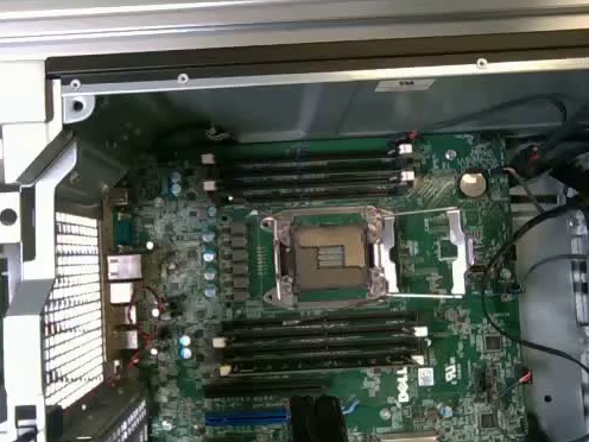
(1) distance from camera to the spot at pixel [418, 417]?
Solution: about 35.4 centimeters
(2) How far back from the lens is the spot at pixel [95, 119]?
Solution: about 23.3 centimeters
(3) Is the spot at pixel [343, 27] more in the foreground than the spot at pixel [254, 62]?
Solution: no
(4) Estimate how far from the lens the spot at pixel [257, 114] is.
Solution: about 29.0 centimeters
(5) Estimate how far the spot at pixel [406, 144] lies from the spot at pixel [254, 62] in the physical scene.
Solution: about 17.3 centimeters
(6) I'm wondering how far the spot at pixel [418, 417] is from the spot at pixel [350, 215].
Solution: about 16.1 centimeters
